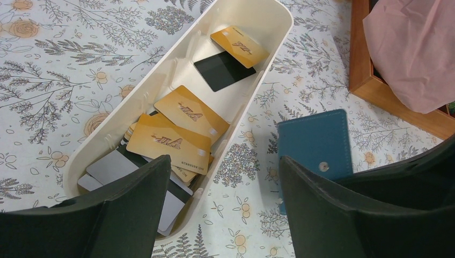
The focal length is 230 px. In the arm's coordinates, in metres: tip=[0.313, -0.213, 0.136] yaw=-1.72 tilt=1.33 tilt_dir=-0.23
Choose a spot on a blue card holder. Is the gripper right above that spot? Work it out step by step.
Blue card holder: at (313, 135)
Going straight down, the gripper lands at: (204, 181)
Gap right in the image ≈ 0.103 m
Gap up in the image ≈ 0.047 m
Image right, in the arm's axes = (cos(yaw), sin(yaw)) = (cos(-1.72), sin(-1.72)) = (-0.149, -0.989)
Image up, in the arm's axes = (-sin(yaw), cos(yaw)) = (0.989, -0.149)
Move = gap right · image right + gap up · image up = 0.103 · (-0.149, -0.989) + 0.047 · (0.989, -0.149) = (0.031, -0.109) m
Goal = tip + move = (0.313, -0.213) + (0.031, -0.109) = (0.344, -0.322) m
Length of the move = √(0.031² + (-0.109)²) = 0.113 m
Lined up (within 0.02 m)? 0.113 ≥ 0.02, so no
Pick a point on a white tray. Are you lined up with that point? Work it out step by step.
White tray: at (261, 16)
Going straight down, the gripper lands at: (204, 181)
Gap right in the image ≈ 0.080 m
Gap up in the image ≈ 0.258 m
Image right, in the arm's axes = (cos(yaw), sin(yaw)) = (cos(-1.72), sin(-1.72)) = (-0.149, -0.989)
Image up, in the arm's axes = (-sin(yaw), cos(yaw)) = (0.989, -0.149)
Move = gap right · image right + gap up · image up = 0.080 · (-0.149, -0.989) + 0.258 · (0.989, -0.149) = (0.243, -0.118) m
Goal = tip + move = (0.313, -0.213) + (0.243, -0.118) = (0.556, -0.331) m
Length of the move = √(0.243² + (-0.118)²) = 0.270 m
Lined up (within 0.02 m)? 0.270 ≥ 0.02, so no
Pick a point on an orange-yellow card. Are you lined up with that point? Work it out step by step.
Orange-yellow card: at (231, 37)
Going straight down, the gripper lands at: (204, 181)
Gap right in the image ≈ 0.044 m
Gap up in the image ≈ 0.237 m
Image right, in the arm's axes = (cos(yaw), sin(yaw)) = (cos(-1.72), sin(-1.72)) = (-0.149, -0.989)
Image up, in the arm's axes = (-sin(yaw), cos(yaw)) = (0.989, -0.149)
Move = gap right · image right + gap up · image up = 0.044 · (-0.149, -0.989) + 0.237 · (0.989, -0.149) = (0.228, -0.079) m
Goal = tip + move = (0.313, -0.213) + (0.228, -0.079) = (0.541, -0.292) m
Length of the move = √(0.228² + (-0.079)²) = 0.241 m
Lined up (within 0.02 m)? 0.241 ≥ 0.02, so no
